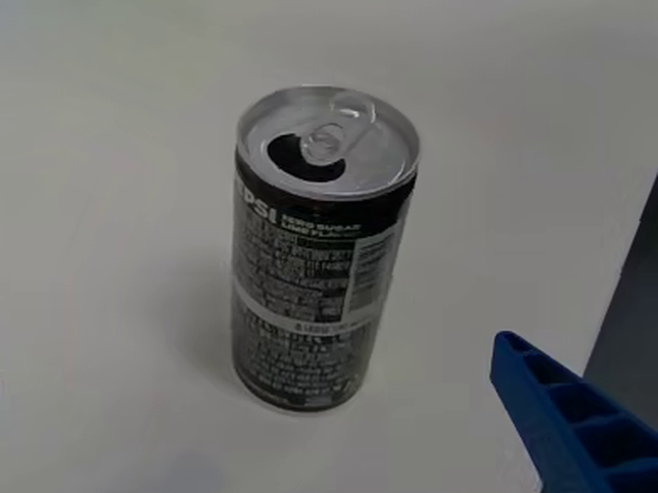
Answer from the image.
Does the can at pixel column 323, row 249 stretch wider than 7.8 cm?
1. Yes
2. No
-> 2
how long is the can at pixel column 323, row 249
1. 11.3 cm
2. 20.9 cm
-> 1
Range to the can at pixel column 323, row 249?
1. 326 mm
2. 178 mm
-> 2
